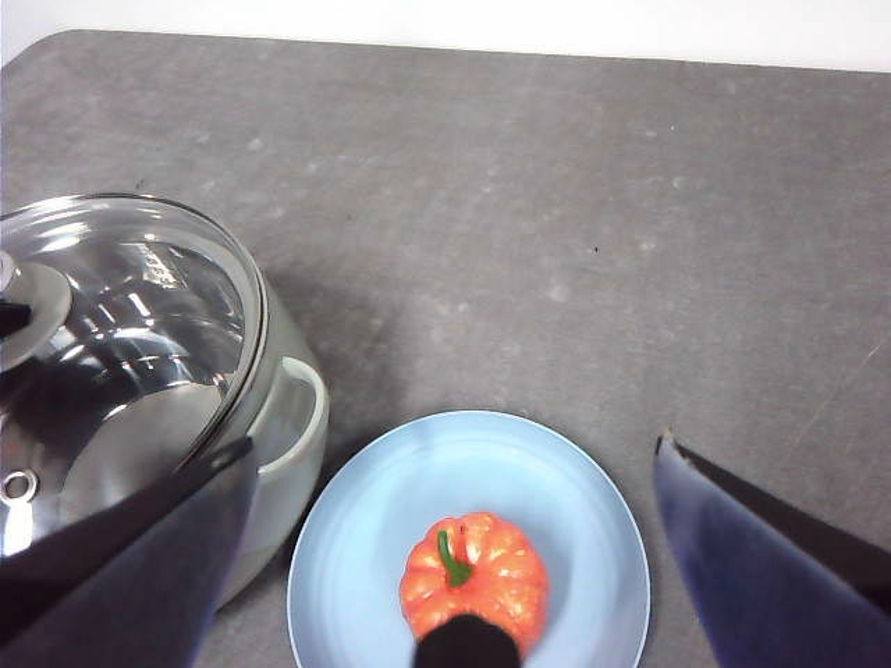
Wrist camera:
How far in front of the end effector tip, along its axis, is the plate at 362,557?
Approximately 192 millimeters.
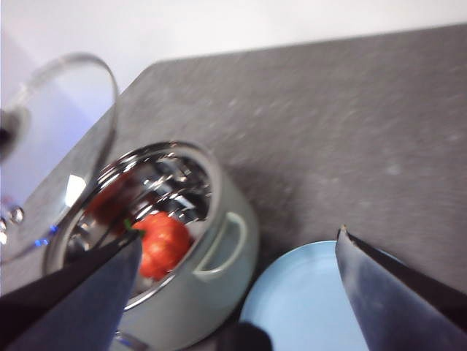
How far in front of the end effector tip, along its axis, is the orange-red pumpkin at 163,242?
Approximately 216 millimeters.
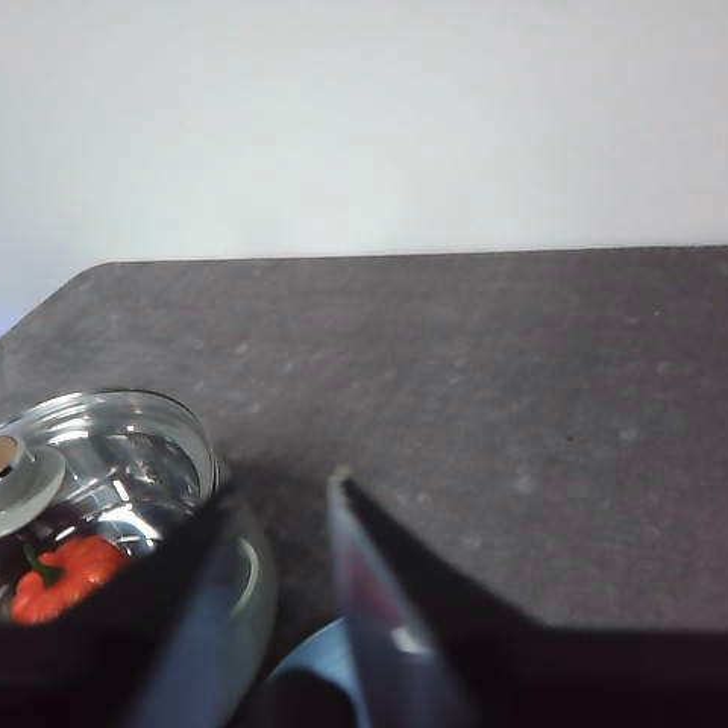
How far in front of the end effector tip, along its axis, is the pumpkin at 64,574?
Approximately 240 millimeters.
